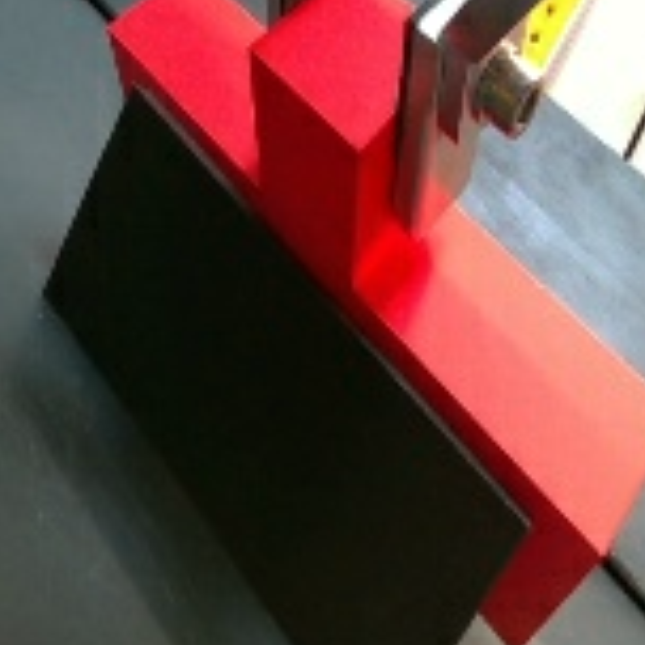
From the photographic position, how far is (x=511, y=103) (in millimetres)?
110

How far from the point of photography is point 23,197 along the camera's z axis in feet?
0.672

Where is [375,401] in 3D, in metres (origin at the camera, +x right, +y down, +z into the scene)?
(0.011, 0.012, 0.137)

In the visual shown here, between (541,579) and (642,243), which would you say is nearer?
(541,579)

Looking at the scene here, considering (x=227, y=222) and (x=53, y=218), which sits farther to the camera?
(x=53, y=218)

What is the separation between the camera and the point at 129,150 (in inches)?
6.43

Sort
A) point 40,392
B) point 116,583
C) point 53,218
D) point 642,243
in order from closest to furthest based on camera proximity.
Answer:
point 116,583 → point 40,392 → point 53,218 → point 642,243

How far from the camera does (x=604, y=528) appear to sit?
12.7 centimetres

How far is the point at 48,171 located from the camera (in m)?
0.231

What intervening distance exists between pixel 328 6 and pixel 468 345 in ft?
0.199

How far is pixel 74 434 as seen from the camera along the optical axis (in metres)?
0.146

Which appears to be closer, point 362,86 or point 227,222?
point 362,86

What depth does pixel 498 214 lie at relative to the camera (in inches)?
16.50

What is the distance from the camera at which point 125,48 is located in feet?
0.587

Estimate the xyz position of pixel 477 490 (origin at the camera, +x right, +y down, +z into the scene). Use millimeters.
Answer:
(30, 24, 129)

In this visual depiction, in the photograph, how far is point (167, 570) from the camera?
0.136m

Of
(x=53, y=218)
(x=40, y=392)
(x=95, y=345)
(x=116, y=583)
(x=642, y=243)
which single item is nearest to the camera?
(x=116, y=583)

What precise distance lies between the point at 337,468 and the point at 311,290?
29 millimetres

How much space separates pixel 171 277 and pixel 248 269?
0.021 m

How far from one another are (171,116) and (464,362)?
3.26 inches

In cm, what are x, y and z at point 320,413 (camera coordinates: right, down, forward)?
(0.0, 1.4, 14.3)

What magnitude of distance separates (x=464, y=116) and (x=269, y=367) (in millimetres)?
60
